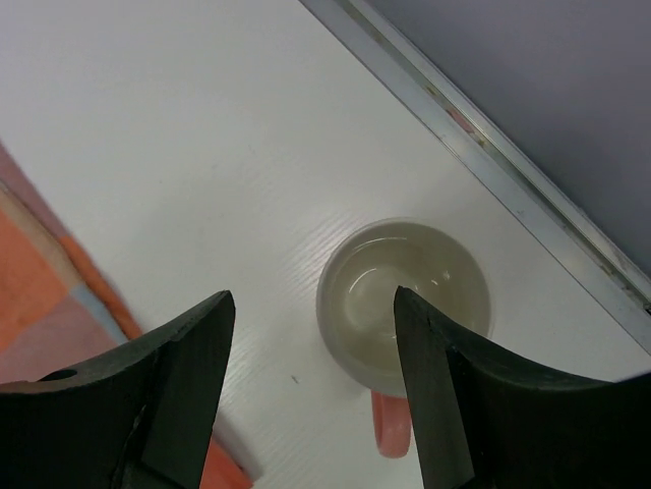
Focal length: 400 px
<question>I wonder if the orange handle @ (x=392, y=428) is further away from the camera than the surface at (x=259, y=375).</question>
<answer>No</answer>
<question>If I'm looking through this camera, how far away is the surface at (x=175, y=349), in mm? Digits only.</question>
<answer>94</answer>
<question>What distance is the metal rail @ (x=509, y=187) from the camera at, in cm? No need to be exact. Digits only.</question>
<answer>31</answer>
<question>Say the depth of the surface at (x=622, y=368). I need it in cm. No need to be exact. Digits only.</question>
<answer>28</answer>
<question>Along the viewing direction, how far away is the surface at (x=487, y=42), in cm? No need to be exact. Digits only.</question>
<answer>28</answer>
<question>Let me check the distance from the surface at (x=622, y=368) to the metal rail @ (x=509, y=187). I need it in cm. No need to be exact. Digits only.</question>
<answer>15</answer>
